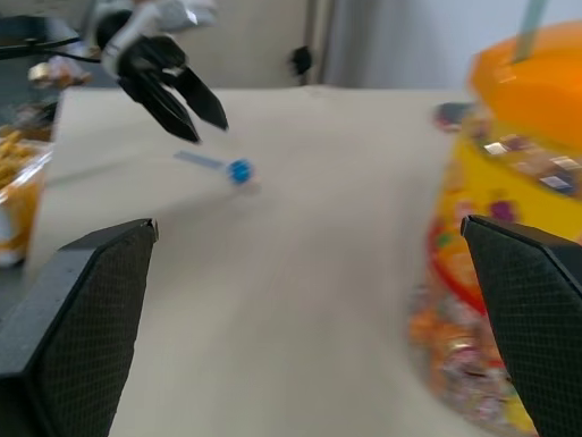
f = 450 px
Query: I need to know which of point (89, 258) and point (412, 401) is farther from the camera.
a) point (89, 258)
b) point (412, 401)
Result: b
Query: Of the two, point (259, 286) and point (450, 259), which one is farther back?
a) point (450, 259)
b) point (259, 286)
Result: b
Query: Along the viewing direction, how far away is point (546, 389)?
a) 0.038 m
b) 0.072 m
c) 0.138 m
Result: b
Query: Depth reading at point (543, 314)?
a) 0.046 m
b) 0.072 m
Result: b
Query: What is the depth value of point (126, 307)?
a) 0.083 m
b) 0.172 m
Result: a
